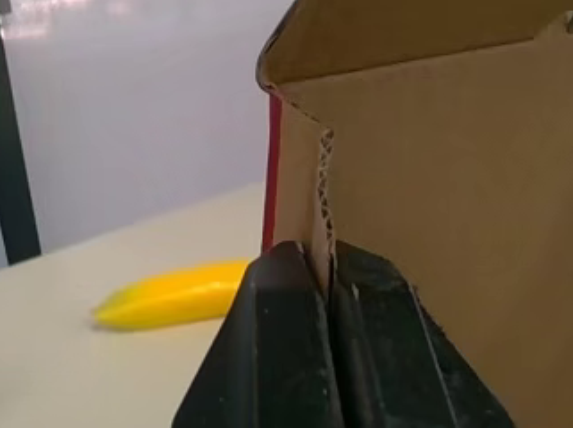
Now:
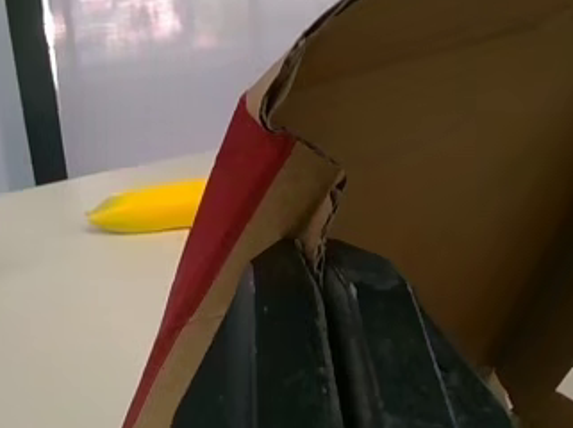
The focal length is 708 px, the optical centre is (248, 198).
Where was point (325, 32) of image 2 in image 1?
on the gripper
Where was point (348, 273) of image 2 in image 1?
on the gripper
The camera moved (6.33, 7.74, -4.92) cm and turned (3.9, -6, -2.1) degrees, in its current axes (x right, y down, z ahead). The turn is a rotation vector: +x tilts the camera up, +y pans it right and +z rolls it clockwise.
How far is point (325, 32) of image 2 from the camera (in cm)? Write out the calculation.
In image 1: it moves with the camera, so can't triangulate
Depth: about 8.8 cm
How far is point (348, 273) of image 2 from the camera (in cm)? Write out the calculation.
In image 1: it moves with the camera, so can't triangulate
Depth: about 7.8 cm
